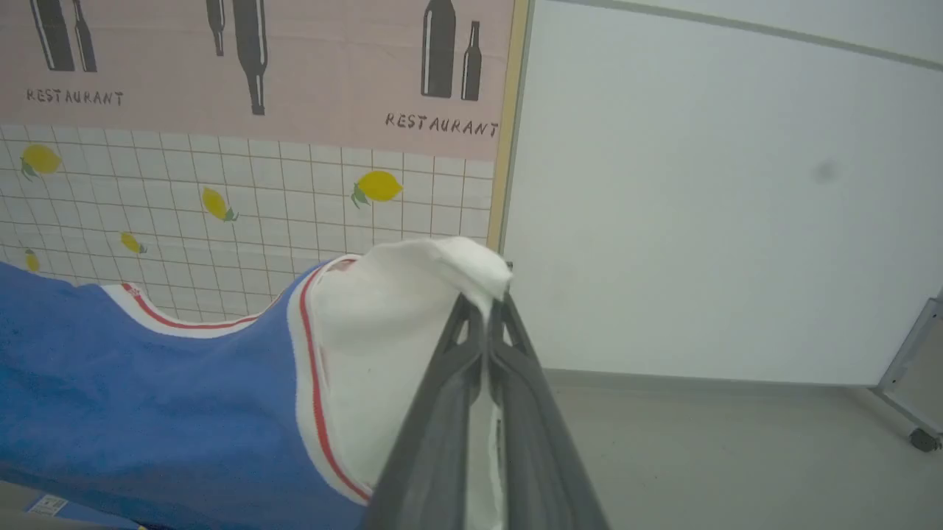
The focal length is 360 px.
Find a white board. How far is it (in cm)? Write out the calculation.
Pixel: (725, 234)
Edge pixels: (710, 377), (750, 32)
Apparent size = sqrt((750 - 710)**2 + (377 - 32)**2) = 347 px
Physical size ~ 72.6 cm
Distance from the camera = focal length * physical size / apparent size = 360 * 72.6 / 347 = 75.3 cm
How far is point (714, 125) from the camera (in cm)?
63.3
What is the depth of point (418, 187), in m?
0.535
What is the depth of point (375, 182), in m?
0.534
